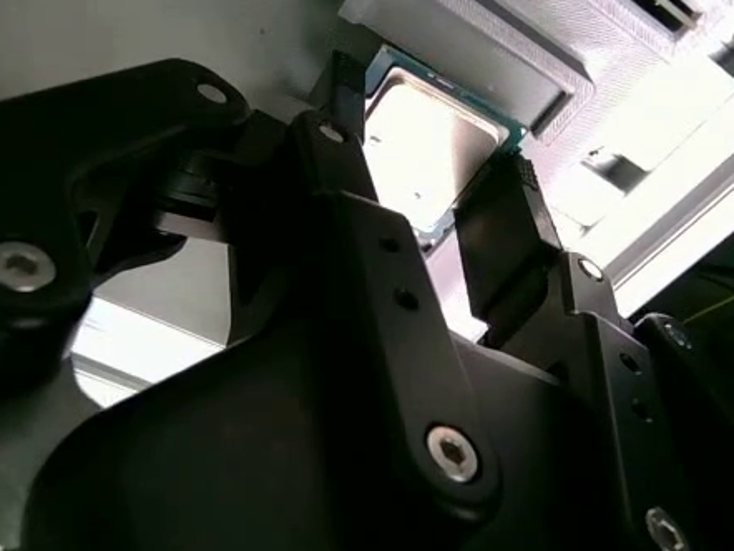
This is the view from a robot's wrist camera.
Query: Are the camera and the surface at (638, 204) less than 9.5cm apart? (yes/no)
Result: no
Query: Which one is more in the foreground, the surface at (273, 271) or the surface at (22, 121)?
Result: the surface at (22, 121)
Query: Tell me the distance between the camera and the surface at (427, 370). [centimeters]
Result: 7.6cm
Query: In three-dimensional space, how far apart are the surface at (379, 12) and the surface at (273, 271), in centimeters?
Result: 6.5cm
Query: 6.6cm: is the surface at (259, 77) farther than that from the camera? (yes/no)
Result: yes
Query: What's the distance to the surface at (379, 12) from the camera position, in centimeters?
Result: 13.7cm
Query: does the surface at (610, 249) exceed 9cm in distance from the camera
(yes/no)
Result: yes
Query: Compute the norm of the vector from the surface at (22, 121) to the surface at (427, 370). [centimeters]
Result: 5.9cm
